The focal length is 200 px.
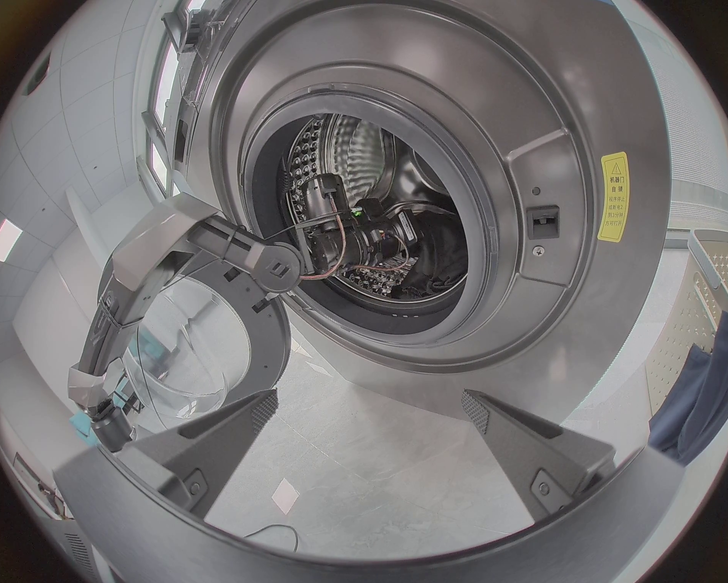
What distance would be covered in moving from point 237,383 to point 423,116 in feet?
1.742

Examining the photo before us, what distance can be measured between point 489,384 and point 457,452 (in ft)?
0.800

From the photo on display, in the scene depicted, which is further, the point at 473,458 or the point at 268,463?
the point at 268,463

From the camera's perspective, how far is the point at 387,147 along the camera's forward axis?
0.354m

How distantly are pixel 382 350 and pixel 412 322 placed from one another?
0.298ft

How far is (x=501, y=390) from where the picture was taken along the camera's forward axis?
23.6 cm

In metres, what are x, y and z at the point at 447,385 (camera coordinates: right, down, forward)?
(0.142, 0.159, 0.303)

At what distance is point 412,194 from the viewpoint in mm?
400

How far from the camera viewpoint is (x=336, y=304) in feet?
1.170

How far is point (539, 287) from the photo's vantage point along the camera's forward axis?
0.125 meters

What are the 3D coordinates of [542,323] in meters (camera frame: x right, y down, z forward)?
(0.161, 0.029, 0.140)

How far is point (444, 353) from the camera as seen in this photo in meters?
0.259

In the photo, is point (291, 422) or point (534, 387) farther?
point (291, 422)

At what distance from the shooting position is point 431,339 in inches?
9.25

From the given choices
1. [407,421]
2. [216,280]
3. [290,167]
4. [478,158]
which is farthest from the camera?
[407,421]

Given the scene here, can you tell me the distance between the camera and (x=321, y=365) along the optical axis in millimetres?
748

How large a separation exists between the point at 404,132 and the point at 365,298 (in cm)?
29.0
